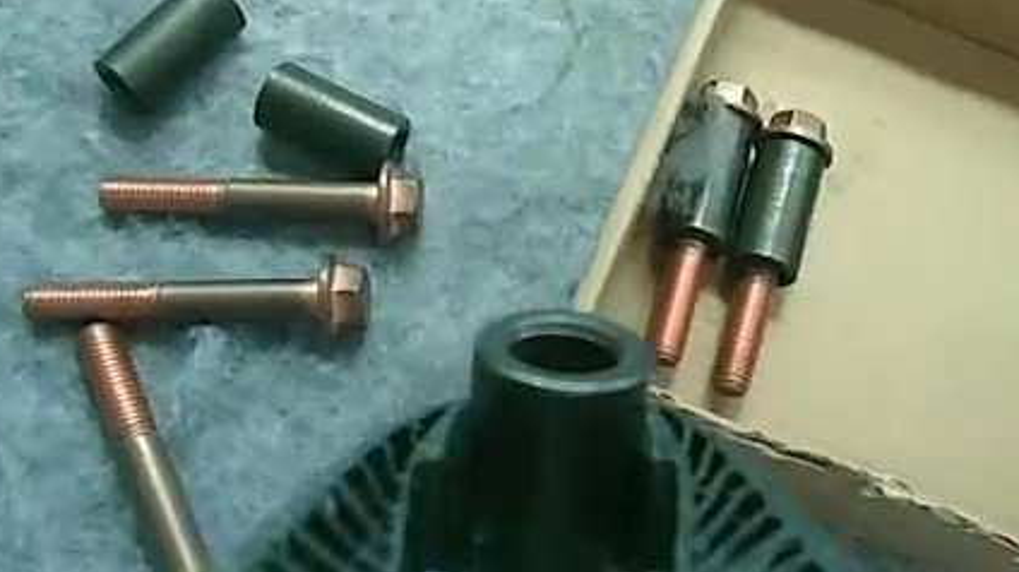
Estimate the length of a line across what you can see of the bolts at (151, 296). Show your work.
Actual span ≈ 7.5 cm
Opposite edges: (22, 296), (368, 296)
Span in pixels = 368 - 22 = 346 px
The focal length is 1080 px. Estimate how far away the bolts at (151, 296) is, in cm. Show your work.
Distance from the camera = focal length * actual span / span in pixels = 1080 * 7.5 / 346 = 23.4 cm
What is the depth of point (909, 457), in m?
0.258
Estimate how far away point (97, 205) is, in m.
0.256
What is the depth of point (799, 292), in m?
0.271
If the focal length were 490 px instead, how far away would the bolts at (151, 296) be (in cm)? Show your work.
Distance from the camera = focal length * actual span / span in pixels = 490 * 7.5 / 346 = 10.6 cm
